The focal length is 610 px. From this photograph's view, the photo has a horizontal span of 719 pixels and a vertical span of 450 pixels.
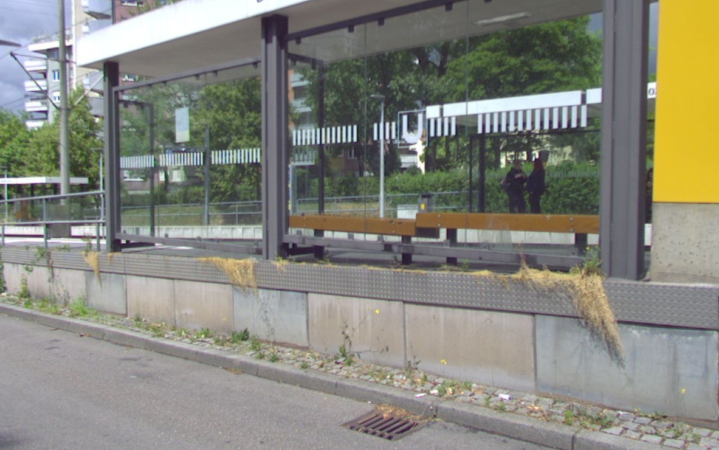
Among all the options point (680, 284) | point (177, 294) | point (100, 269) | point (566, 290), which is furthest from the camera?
point (100, 269)

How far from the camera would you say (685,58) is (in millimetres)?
3857

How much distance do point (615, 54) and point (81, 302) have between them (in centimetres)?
805

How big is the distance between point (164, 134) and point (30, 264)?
40.9 metres

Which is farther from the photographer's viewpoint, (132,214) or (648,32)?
(132,214)

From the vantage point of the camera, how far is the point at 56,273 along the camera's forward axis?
9.80 m

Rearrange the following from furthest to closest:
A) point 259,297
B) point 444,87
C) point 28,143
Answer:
point 28,143
point 444,87
point 259,297

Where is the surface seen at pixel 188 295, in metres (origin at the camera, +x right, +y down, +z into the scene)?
(-2.10, 0.83, 7.39)

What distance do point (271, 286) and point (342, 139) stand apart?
1.69 m

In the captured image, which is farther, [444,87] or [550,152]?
[444,87]

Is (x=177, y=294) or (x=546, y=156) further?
(x=546, y=156)

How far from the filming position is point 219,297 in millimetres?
6949

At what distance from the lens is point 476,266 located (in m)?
5.29

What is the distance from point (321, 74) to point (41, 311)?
586cm

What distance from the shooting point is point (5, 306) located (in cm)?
990

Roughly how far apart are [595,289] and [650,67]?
150 cm

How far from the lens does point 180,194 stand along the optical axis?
50.0 metres

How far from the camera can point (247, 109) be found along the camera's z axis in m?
37.4

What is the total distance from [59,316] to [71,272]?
0.97 meters

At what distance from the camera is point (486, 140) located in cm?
3925

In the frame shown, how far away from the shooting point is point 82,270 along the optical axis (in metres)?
9.21

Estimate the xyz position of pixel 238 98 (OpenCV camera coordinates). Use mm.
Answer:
(-7225, -7324, 35891)

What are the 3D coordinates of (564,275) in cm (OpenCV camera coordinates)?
(147, 35, 442)
